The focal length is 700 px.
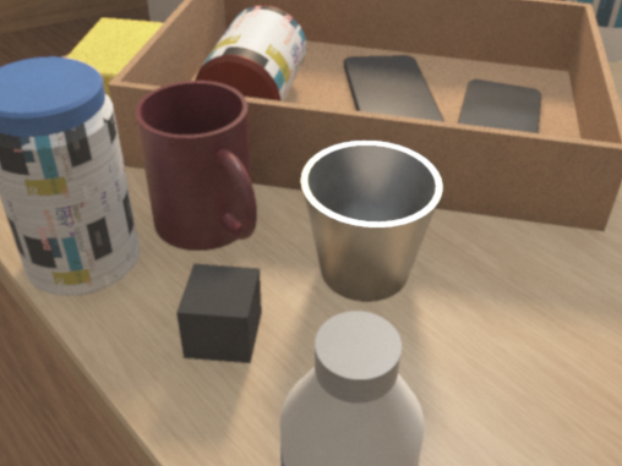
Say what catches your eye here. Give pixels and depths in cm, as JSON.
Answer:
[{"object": "cup", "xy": [369, 197], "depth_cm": 48.3}, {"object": "mug", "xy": [197, 164], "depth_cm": 44.7}, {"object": "phone", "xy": [391, 87], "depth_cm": 65.1}]

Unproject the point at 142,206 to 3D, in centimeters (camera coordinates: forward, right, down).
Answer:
(53.2, -12.6, -2.1)

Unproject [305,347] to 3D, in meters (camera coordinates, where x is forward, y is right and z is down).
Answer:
(0.431, -0.003, 0.070)

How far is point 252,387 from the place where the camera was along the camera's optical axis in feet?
1.345

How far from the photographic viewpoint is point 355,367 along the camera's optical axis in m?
0.236

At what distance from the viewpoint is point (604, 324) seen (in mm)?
445

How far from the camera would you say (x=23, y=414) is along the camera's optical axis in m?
1.412

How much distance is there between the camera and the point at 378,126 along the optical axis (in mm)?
495

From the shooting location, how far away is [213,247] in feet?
1.626

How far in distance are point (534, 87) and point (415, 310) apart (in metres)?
0.331

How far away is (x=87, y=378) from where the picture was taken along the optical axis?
0.418m

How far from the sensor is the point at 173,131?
503 millimetres
